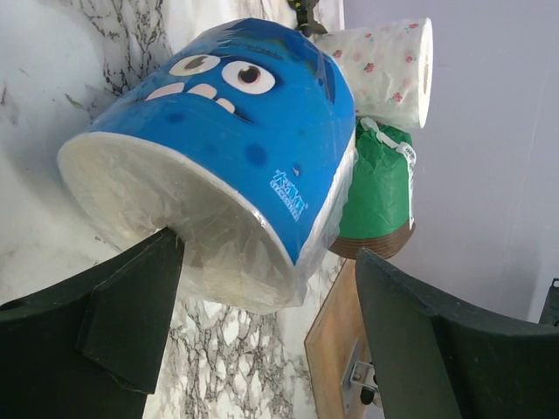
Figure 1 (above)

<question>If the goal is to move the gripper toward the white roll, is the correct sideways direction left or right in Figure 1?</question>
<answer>Right.</answer>
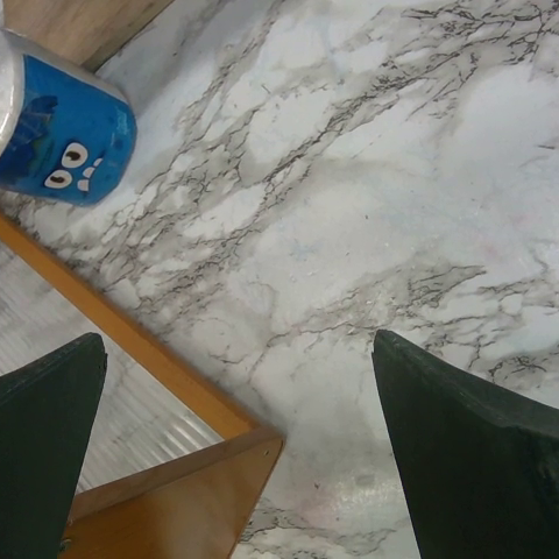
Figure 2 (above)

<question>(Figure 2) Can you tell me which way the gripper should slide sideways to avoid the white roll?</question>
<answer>Right.</answer>
